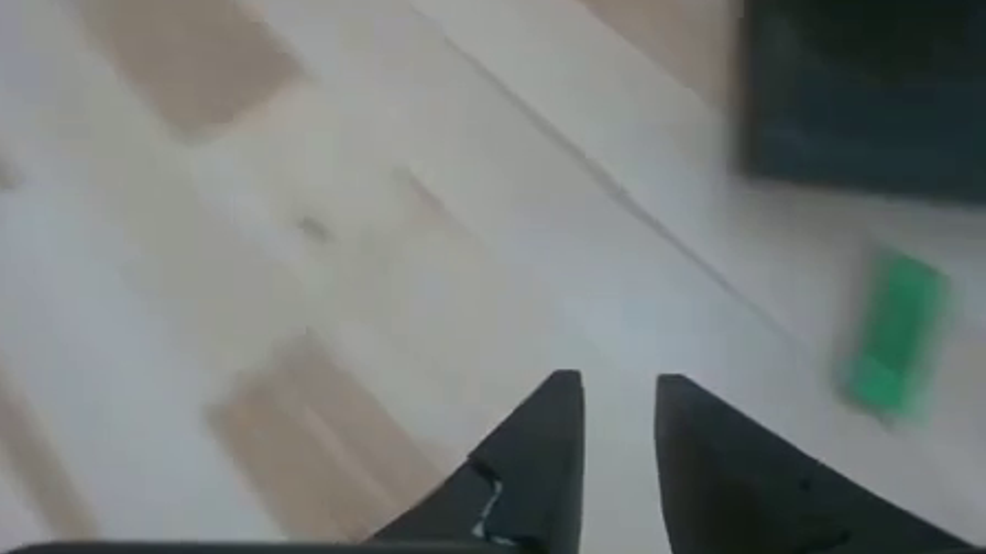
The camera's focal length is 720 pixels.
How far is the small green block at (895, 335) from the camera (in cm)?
19.5
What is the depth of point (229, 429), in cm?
19.2
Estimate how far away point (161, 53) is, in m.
0.243
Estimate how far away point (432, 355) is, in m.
0.200
